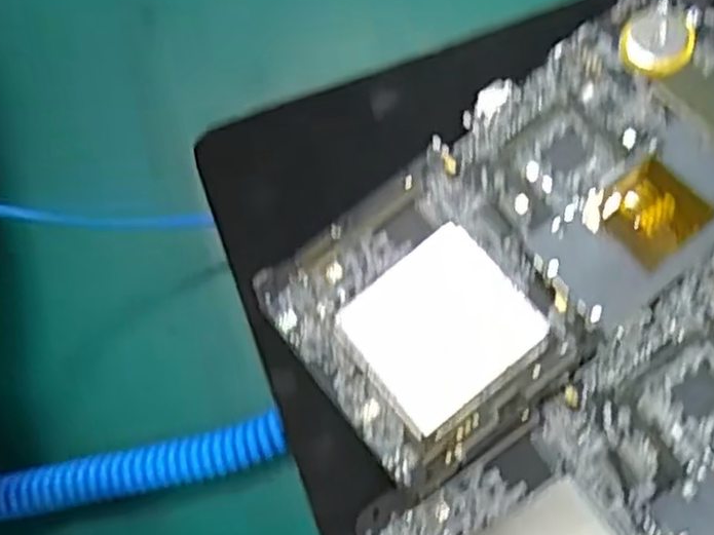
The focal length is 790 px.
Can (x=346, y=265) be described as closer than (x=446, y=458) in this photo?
No

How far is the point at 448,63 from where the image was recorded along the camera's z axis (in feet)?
0.757

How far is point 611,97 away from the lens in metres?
0.215

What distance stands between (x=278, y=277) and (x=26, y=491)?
0.091 m

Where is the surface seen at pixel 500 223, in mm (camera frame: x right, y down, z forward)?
(39, -12, 209)

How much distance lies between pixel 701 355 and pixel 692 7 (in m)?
0.099

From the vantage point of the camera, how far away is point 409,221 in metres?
0.217

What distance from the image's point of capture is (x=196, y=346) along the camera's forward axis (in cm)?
26.3

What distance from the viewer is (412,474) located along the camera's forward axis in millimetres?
192

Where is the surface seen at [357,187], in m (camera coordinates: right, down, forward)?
(0.001, -0.022, 0.223)

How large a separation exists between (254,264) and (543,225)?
0.079m

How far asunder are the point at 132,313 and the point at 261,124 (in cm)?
7.3

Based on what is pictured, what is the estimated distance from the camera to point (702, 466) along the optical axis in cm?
18.2

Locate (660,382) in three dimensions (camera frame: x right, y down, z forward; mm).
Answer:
(76, 29, 190)

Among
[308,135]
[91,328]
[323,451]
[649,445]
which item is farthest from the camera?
[91,328]

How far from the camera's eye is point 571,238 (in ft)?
0.656

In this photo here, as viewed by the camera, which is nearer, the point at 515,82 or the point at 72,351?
the point at 515,82

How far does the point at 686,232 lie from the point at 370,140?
3.56 inches

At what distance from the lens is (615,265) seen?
0.635ft

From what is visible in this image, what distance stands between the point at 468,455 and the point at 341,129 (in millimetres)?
99

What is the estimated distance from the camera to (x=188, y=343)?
262 mm

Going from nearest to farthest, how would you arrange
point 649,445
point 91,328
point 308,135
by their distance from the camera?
1. point 649,445
2. point 308,135
3. point 91,328
